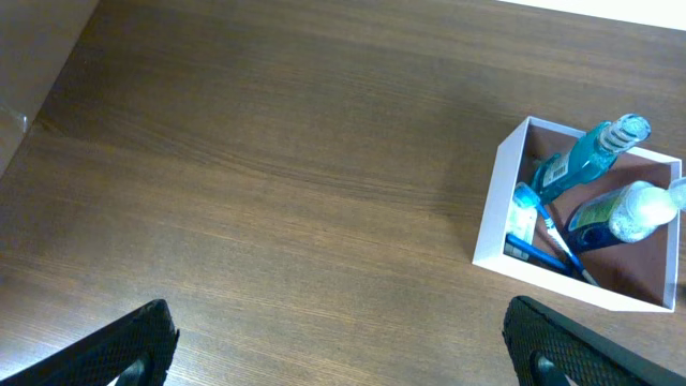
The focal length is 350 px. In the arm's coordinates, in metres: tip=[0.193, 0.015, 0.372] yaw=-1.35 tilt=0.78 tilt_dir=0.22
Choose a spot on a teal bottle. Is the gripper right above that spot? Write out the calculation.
Teal bottle: at (572, 167)
Where the gripper would land: (343, 311)
Offset right in the image ≈ 0.272 m
Offset up in the image ≈ 0.165 m
Image right, in the arm's axes = (cos(yaw), sin(yaw)) = (cos(-1.35), sin(-1.35)) = (0.219, -0.976)
Image up, in the arm's axes = (-sin(yaw), cos(yaw)) = (0.976, 0.219)
Move = offset right · image right + offset up · image up = 0.272 · (0.219, -0.976) + 0.165 · (0.976, 0.219) = (0.221, -0.229) m
New position = tip + move = (0.193, 0.015) + (0.221, -0.229) = (0.414, -0.214) m
Length of the move = √(0.221² + (-0.229)²) = 0.318 m
Lined up (within 0.02 m)? 0.318 ≥ 0.02, so no
